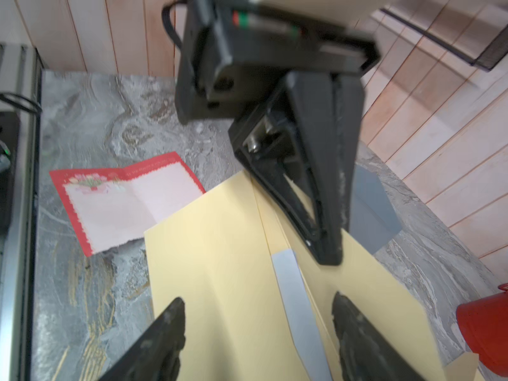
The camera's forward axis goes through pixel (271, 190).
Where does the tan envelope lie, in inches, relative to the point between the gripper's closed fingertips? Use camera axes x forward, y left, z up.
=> (1.6, 1.1, -0.1)
